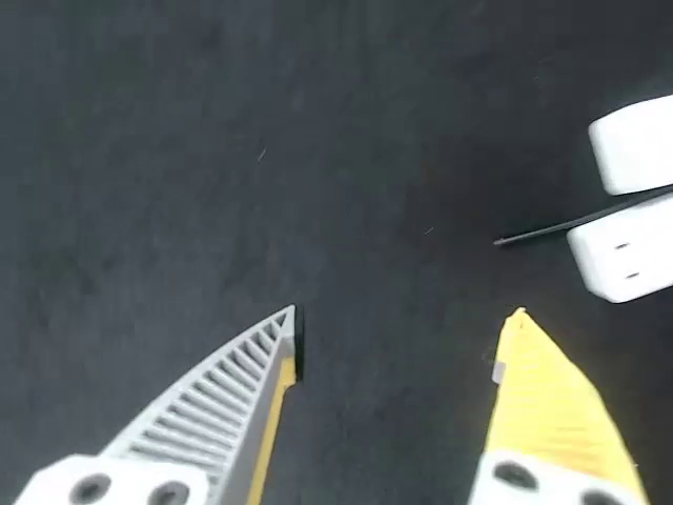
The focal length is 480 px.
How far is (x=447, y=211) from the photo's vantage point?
0.197 meters

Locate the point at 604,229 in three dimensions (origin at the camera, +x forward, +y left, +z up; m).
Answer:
(0.184, -0.107, 0.006)

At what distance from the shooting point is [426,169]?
0.643 ft

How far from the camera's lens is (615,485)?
2.74 inches

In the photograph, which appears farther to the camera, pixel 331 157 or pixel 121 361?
pixel 121 361

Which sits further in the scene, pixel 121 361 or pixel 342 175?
pixel 121 361

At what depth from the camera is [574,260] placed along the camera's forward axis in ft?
0.636

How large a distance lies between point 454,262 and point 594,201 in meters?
0.059

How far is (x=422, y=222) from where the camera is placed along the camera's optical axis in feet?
0.652

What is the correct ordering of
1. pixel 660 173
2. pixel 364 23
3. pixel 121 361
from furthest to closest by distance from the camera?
pixel 121 361 → pixel 364 23 → pixel 660 173

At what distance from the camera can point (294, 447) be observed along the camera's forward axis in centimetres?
21.8

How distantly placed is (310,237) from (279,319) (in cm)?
8.7

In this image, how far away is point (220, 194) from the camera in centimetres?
20.7

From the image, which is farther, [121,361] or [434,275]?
[121,361]

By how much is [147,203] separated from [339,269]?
8.9 cm

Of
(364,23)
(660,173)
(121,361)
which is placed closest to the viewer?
(660,173)

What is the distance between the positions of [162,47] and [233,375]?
157 mm

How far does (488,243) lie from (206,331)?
5.04 inches

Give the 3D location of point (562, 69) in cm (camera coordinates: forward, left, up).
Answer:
(18.6, -9.2, 6.8)

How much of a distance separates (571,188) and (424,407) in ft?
0.359

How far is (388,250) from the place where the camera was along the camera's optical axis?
0.202 meters

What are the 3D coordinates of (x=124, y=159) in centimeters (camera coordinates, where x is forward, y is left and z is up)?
(21.0, 8.8, 3.8)

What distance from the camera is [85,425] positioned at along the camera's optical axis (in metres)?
0.229
